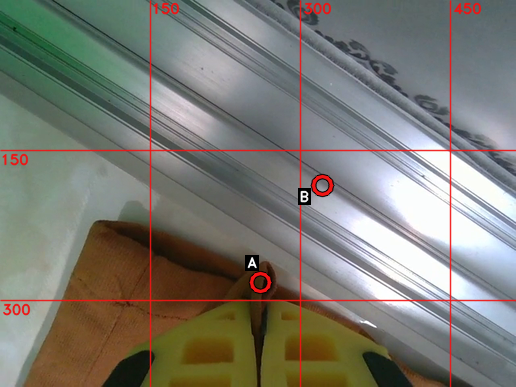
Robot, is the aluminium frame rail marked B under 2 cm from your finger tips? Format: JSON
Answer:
{"result": false}
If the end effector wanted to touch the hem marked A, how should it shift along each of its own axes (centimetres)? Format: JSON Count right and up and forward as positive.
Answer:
{"right_cm": 0.0, "up_cm": 1.4, "forward_cm": -0.1}
